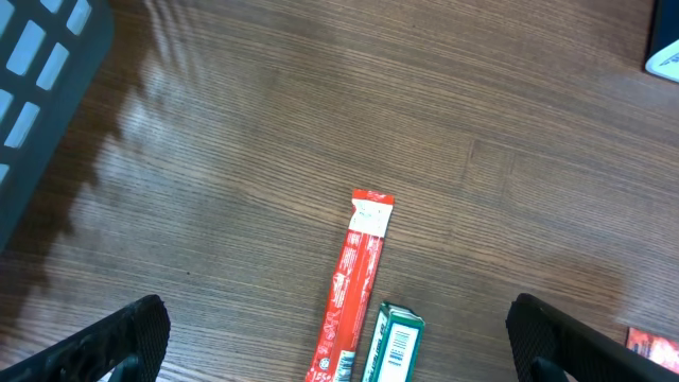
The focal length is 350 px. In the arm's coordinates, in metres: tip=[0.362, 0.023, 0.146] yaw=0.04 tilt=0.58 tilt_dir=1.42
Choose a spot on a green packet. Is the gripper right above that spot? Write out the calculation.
Green packet: pixel (399, 325)
Spot straight below the gripper: (312, 261)
Error right in the picture ≈ 0.056 m
Error up in the picture ≈ -0.038 m
Picture right, in the arm's axes = (cos(yaw), sin(yaw)) = (cos(0.04), sin(0.04)) = (0.999, 0.040)
Picture up, in the arm's axes = (-sin(yaw), cos(yaw)) = (-0.040, 0.999)
Move = error right · picture right + error up · picture up = 0.056 · (0.999, 0.040) + (-0.038) · (-0.040, 0.999) = (0.057, -0.036) m
Goal = tip + move = (0.362, 0.023) + (0.057, -0.036) = (0.419, -0.013) m
Distance to move = √(0.057² + (-0.036)²) = 0.067 m
Lined up (within 0.02 m)? 0.067 ≥ 0.02, so no
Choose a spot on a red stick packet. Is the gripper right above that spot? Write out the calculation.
Red stick packet: pixel (373, 205)
Spot straight below the gripper: (312, 261)
Error right in the picture ≈ 0.044 m
Error up in the picture ≈ 0.041 m
Picture right, in the arm's axes = (cos(yaw), sin(yaw)) = (cos(0.04), sin(0.04)) = (0.999, 0.040)
Picture up, in the arm's axes = (-sin(yaw), cos(yaw)) = (-0.040, 0.999)
Move = error right · picture right + error up · picture up = 0.044 · (0.999, 0.040) + 0.041 · (-0.040, 0.999) = (0.042, 0.043) m
Goal = tip + move = (0.362, 0.023) + (0.042, 0.043) = (0.404, 0.066) m
Distance to move = √(0.042² + 0.043²) = 0.060 m
Lined up (within 0.02 m)? 0.060 ≥ 0.02, so no
